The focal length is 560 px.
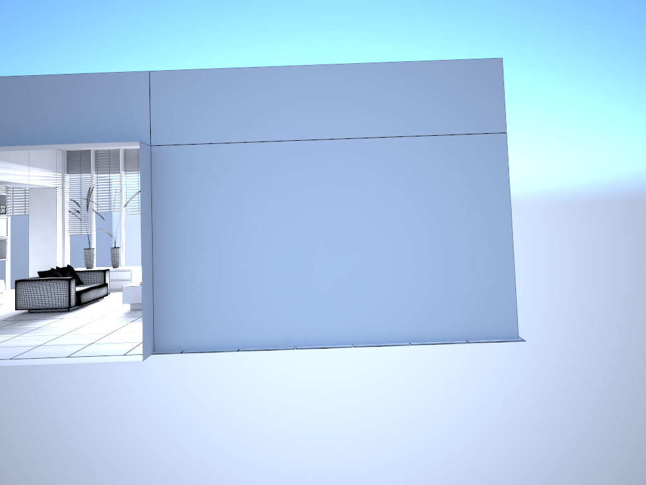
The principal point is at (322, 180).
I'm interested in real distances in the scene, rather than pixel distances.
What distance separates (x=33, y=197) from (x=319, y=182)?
8.61m

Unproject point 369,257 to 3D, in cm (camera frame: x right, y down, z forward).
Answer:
(50, 83, 600)

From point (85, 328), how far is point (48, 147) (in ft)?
9.28

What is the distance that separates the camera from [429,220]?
237 inches

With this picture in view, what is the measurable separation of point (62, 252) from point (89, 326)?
5272 mm

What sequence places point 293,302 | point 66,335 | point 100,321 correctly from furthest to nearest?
point 100,321 → point 66,335 → point 293,302

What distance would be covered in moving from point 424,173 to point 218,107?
2.36 meters

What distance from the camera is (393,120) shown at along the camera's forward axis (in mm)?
6097

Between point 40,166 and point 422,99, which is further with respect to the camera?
point 40,166

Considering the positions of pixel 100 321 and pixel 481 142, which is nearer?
pixel 481 142

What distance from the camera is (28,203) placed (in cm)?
1242

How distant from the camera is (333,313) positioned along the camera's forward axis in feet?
19.6

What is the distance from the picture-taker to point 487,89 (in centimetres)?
611

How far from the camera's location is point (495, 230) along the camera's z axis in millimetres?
6010

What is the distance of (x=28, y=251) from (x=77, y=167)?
868cm

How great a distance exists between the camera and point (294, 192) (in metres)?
6.05

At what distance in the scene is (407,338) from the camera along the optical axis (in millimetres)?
5942

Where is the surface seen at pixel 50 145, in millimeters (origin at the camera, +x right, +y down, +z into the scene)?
(-2838, -365, 5797)

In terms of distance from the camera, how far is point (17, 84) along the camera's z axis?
6144 mm

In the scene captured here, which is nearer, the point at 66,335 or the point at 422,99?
the point at 422,99

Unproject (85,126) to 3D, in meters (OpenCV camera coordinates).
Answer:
(-2.61, -0.59, 6.11)

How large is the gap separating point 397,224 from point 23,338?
4.86 m

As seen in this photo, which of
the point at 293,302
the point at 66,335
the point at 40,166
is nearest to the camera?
the point at 293,302
